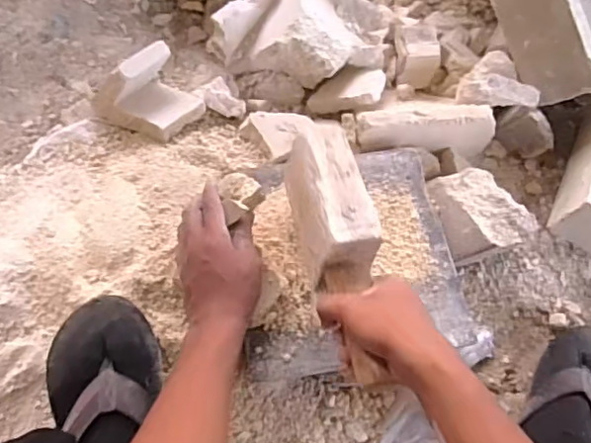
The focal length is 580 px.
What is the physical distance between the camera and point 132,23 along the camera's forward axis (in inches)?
32.48

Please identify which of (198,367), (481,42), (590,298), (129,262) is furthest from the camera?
(481,42)

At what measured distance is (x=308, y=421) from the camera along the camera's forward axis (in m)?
0.62

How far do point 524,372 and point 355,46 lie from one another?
0.45 meters

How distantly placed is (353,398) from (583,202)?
1.163ft

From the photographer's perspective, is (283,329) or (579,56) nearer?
(283,329)

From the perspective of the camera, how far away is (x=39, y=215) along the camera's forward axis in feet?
2.12

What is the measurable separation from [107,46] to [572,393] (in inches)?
28.61

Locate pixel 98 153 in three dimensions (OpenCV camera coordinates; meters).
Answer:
(-0.241, -0.083, 0.715)

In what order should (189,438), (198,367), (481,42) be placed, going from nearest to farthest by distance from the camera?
(189,438)
(198,367)
(481,42)

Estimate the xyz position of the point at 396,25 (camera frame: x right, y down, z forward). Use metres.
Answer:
(0.140, -0.271, 0.807)

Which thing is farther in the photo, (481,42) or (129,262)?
(481,42)

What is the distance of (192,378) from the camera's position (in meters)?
0.45

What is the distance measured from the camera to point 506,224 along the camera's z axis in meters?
0.67

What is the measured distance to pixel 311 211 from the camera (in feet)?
1.80

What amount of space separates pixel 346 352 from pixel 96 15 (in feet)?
2.01

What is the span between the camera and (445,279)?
25.84 inches

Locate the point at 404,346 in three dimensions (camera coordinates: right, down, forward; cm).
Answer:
(8.3, 9.5, 44.5)

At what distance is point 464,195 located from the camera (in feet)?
2.25

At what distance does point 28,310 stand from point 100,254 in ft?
0.29

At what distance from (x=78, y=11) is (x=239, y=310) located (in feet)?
1.81

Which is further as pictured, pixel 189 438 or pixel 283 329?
pixel 283 329

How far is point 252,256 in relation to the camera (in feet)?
1.80
